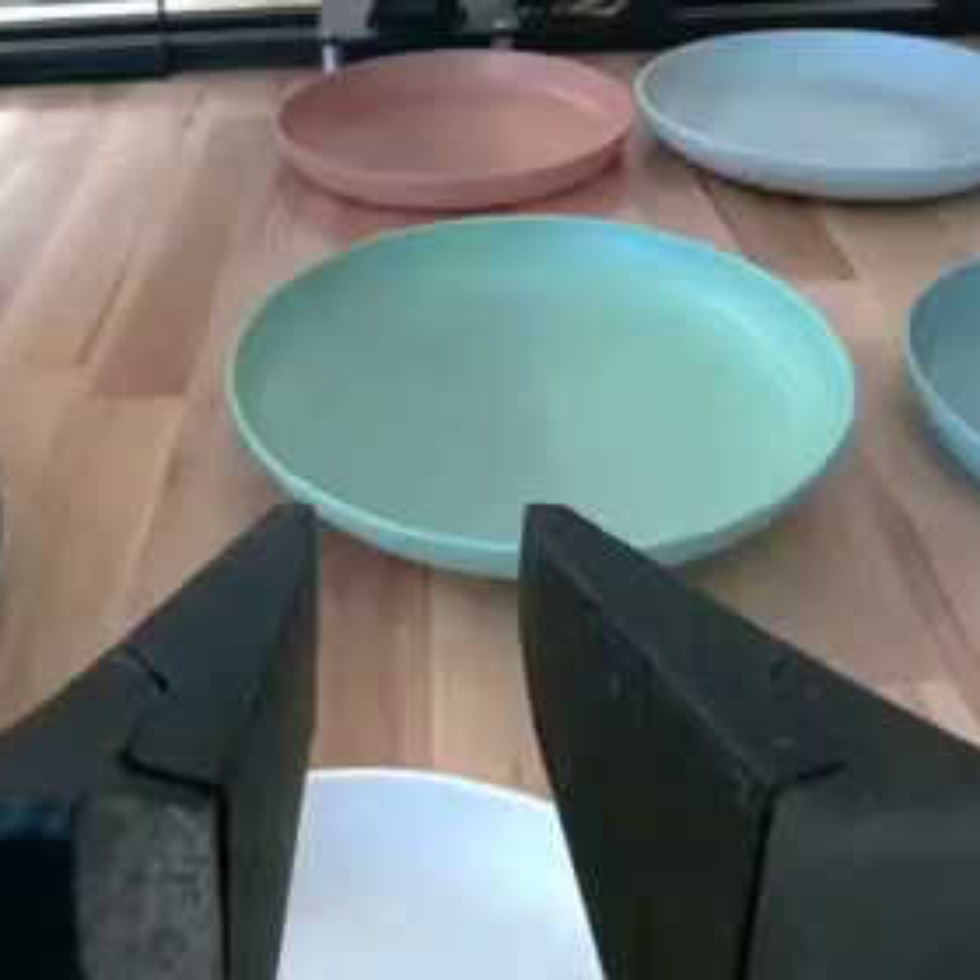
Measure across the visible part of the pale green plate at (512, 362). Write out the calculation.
Physical span ≈ 19.2 cm
Opposite edges: (229, 397), (852, 397)
Apparent span = 852 - 229 = 623 px
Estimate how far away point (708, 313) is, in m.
0.41
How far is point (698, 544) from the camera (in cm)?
29.9
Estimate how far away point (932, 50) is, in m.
0.61
